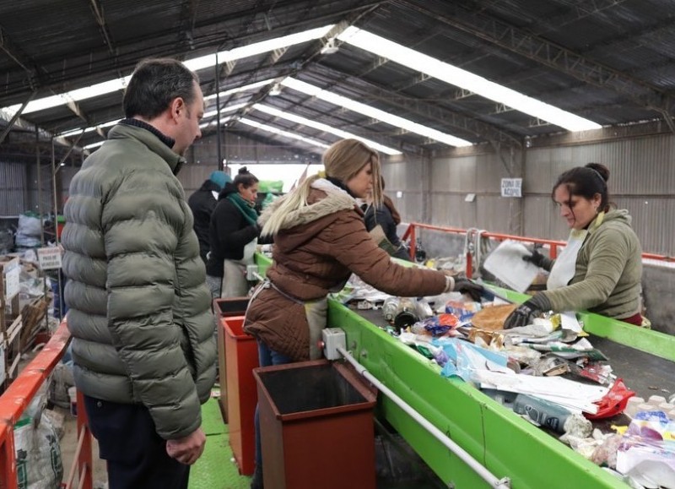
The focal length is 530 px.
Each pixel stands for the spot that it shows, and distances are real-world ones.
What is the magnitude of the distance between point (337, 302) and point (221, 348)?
119cm

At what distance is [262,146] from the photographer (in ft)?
75.6

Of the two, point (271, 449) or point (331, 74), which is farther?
point (331, 74)

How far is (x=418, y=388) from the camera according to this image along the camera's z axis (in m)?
1.72

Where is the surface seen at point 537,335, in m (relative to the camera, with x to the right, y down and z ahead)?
(0.74, 0.34, 1.98)

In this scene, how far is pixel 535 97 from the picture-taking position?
10.4 m

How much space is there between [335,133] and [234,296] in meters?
15.4

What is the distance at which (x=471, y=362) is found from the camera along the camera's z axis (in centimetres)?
166

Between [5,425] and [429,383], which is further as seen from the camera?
[429,383]

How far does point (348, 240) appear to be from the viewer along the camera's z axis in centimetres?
205

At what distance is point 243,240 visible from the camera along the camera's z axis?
405cm

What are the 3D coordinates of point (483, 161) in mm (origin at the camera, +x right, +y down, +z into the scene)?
(4184, -2363, 15273)

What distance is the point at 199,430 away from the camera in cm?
146

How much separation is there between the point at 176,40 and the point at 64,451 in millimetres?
5124

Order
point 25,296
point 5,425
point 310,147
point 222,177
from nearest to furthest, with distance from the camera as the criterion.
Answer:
point 5,425 < point 222,177 < point 25,296 < point 310,147

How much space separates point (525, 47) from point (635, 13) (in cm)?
196

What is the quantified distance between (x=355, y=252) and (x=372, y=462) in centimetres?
78

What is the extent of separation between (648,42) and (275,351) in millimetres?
7362

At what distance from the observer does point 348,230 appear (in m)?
2.05

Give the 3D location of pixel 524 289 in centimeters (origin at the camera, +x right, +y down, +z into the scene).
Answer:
(94, 22, 268)

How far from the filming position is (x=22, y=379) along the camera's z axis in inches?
56.6

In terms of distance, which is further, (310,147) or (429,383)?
(310,147)

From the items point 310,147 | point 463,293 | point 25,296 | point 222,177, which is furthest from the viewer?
point 310,147
